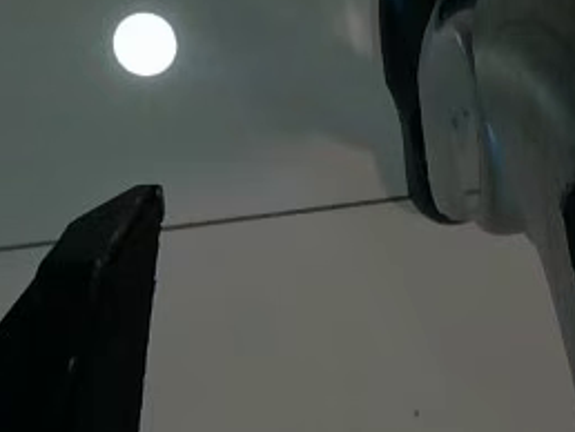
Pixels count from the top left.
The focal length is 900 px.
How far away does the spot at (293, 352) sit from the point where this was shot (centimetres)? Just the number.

64.9

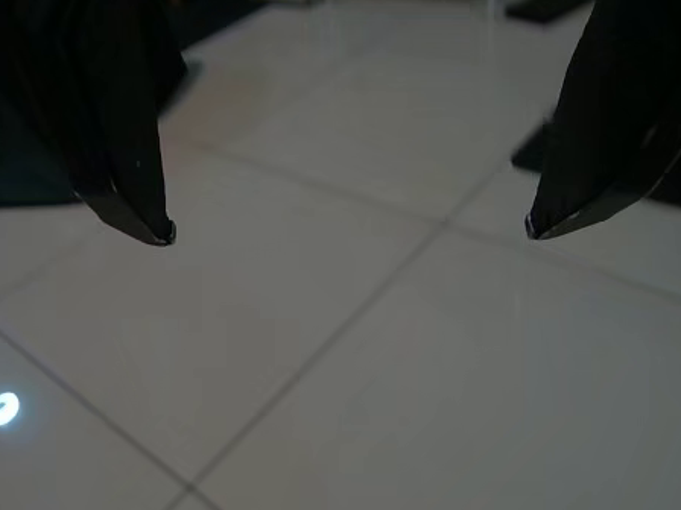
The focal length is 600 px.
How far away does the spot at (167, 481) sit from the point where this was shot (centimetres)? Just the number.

68.8

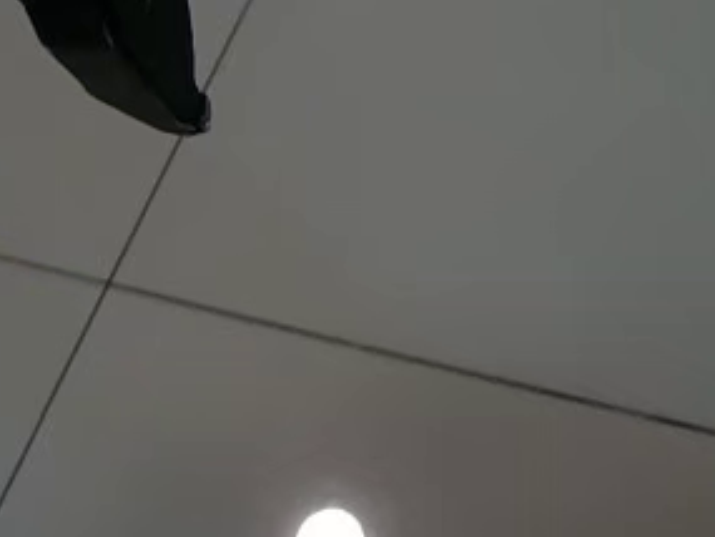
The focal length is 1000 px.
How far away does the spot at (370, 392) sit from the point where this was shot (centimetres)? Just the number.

65.2

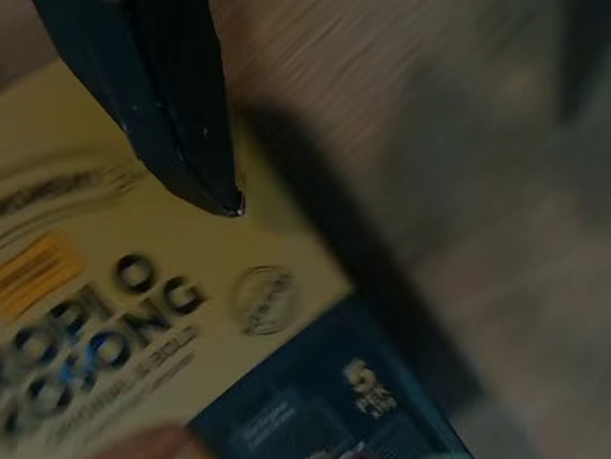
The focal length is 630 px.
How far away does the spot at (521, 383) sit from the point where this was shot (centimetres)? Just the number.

16.1

